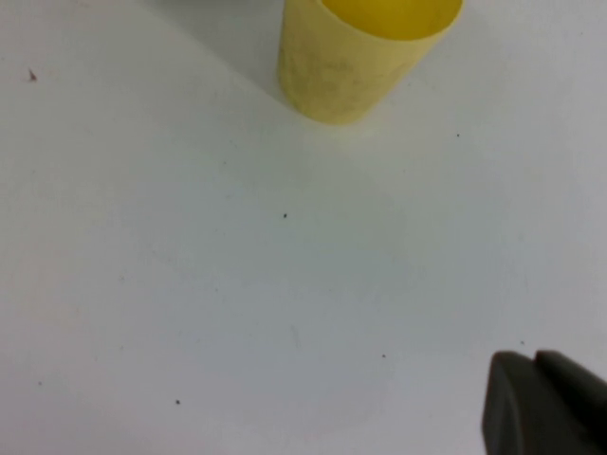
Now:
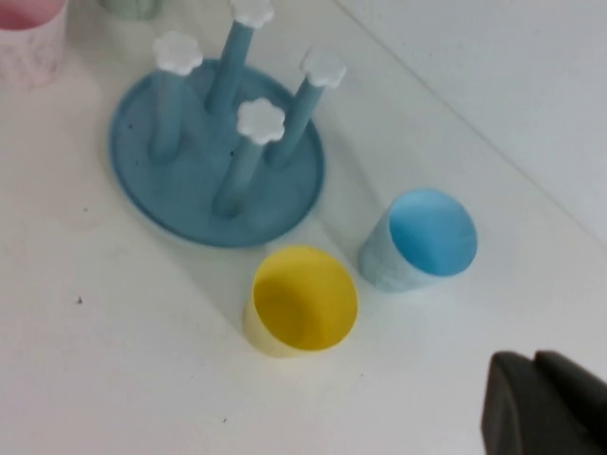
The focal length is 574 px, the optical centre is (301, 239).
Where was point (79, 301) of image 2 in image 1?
[32, 78]
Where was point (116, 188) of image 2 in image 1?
out of view
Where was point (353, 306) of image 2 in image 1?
out of view
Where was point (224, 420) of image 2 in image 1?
[282, 211]
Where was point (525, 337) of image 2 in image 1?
out of view
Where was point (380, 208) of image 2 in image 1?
out of view
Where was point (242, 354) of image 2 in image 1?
[286, 125]
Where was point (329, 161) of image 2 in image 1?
out of view
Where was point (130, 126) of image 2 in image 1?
out of view
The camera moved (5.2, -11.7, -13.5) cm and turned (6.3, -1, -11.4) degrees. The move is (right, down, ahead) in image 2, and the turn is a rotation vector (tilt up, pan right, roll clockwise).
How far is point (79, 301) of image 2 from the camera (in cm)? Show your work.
Match in image 1: (32, 78)
Lens distortion: small
With the camera's turn undone = (32, 78) rotated by (-6.3, 1, 11.4) degrees = (81, 98)
Disparity in y = 98 - 301 = -203 px
Pixels from centre = 98 - 239 = -141 px
Depth = (focal length · move down - pixels from centre · move ahead) / disparity = (574 · (-11.7) - (-141) · (-13.5)) / (-203) = (-6715.8 - 1903.5) / (-203) = -8619.3 / (-203) = 42.5 cm
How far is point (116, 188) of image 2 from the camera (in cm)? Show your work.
Match in image 1: out of view, so can't triangulate
Depth by eye ≈ 47.0 cm
